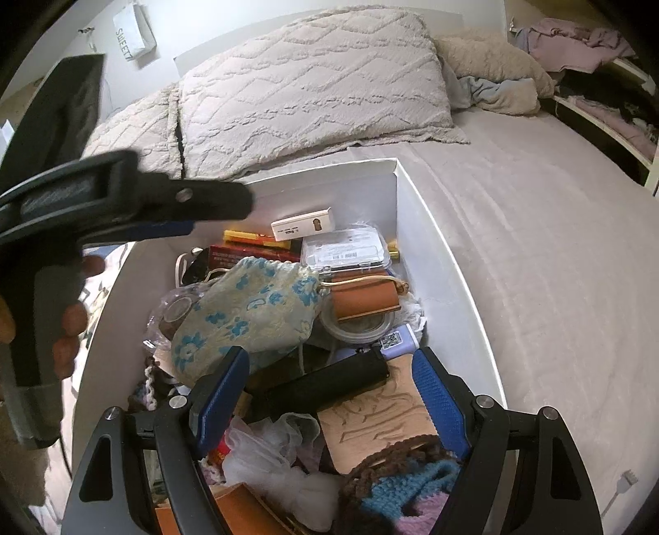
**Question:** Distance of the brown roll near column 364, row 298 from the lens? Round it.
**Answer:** 17 cm.

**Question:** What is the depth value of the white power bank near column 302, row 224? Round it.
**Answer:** 22 cm.

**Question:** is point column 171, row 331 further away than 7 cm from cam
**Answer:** Yes.

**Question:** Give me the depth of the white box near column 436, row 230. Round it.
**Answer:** 14 cm.

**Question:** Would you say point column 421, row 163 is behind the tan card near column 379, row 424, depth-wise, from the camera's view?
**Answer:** Yes.

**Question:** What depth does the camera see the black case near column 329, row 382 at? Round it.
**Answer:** 14 cm.

